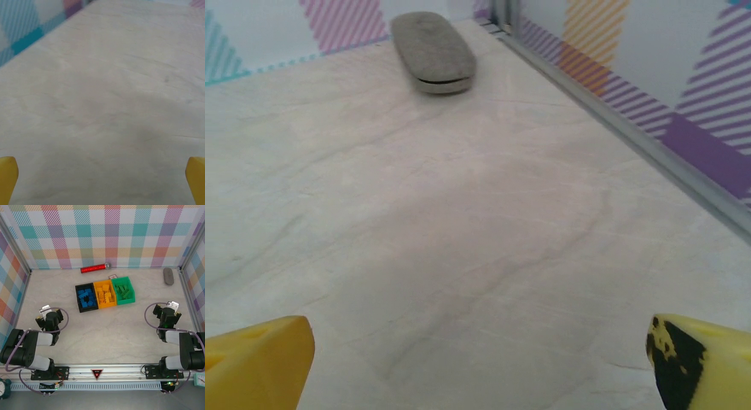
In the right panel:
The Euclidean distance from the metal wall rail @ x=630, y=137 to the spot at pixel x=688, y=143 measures 0.07 m.
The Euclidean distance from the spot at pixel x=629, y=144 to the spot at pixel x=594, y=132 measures 0.03 m.
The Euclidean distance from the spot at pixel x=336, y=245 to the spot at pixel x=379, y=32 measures 0.34 m.
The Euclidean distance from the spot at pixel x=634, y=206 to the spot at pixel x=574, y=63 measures 0.26 m.
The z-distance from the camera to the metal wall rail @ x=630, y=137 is 0.27 m.
